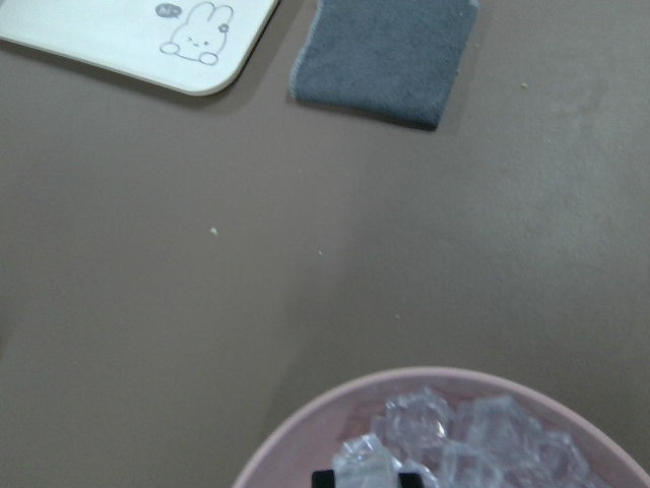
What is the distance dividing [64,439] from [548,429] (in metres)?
0.30

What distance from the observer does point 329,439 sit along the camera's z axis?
0.24 meters

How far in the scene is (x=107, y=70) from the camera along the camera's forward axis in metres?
0.43

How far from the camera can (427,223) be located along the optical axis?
0.33 metres

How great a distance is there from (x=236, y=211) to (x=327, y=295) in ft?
0.32

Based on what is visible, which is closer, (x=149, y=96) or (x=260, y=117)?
(x=260, y=117)

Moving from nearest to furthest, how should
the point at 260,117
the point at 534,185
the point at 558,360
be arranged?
the point at 558,360
the point at 534,185
the point at 260,117

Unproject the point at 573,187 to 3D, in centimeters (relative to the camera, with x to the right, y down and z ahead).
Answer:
(16.9, -3.8, 32.1)

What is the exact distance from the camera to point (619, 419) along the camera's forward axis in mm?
271

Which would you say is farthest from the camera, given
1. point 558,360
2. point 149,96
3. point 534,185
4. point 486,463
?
point 149,96

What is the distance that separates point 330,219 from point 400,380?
6.25 inches

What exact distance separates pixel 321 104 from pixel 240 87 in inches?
2.90

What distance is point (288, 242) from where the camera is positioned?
34.3cm

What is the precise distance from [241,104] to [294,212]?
111mm

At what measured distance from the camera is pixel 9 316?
1.181 feet

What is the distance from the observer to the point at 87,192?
386 mm

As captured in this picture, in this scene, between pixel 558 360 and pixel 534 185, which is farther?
pixel 534 185

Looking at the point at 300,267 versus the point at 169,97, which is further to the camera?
the point at 169,97

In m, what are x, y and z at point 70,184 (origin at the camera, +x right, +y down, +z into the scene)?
(-0.213, -0.048, 0.392)

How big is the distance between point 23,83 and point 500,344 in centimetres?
47.0

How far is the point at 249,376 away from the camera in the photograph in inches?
12.39

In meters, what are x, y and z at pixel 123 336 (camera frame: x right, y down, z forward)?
(-0.146, 0.067, 0.339)

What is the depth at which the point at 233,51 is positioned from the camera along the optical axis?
15.91 inches
